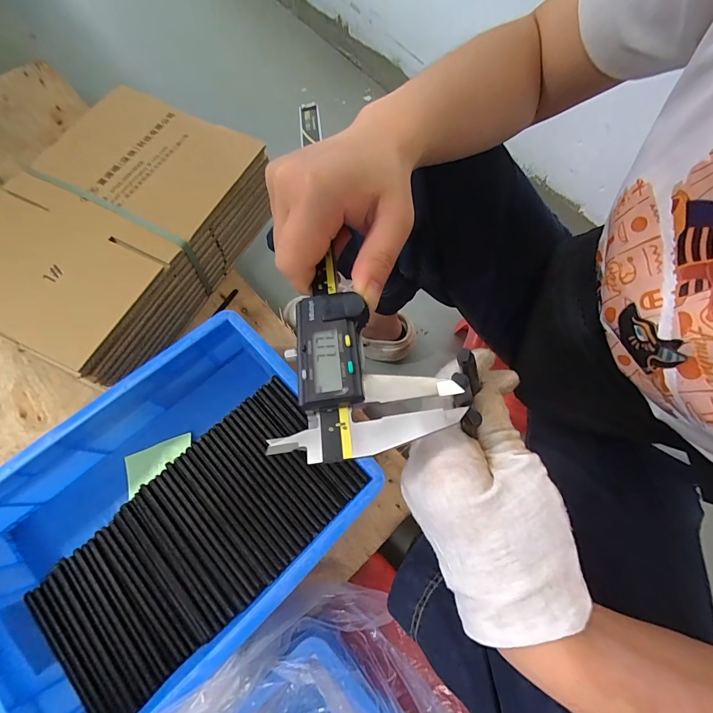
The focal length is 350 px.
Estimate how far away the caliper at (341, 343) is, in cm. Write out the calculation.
Opposite edges: (330, 247), (330, 465)
Actual size: about 12.6 cm
Apparent size = 465 - 247 = 218 px
Depth = focal length * actual size / apparent size = 350 * 12.6 / 218 = 20.2 cm
